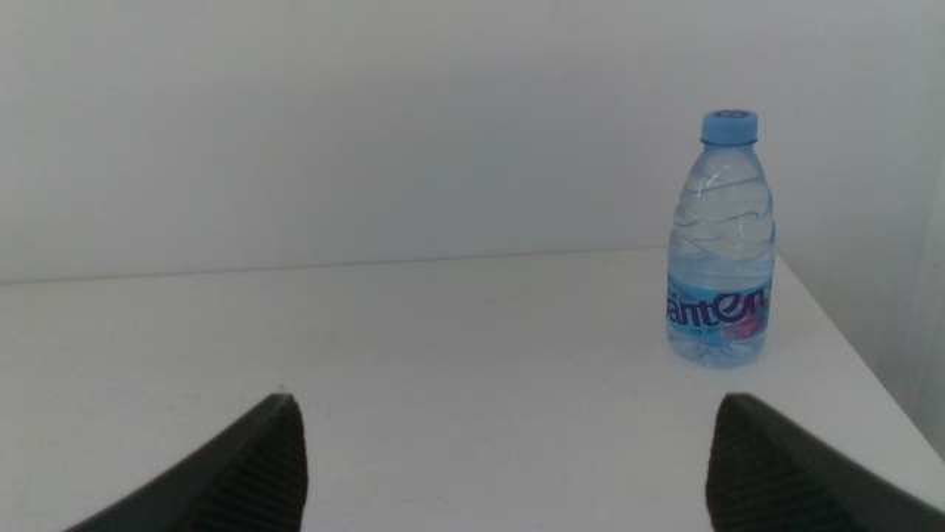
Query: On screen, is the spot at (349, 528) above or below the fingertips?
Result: below
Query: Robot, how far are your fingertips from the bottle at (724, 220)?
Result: approx. 0.338 m
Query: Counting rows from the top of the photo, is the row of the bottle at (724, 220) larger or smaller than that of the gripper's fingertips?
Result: smaller
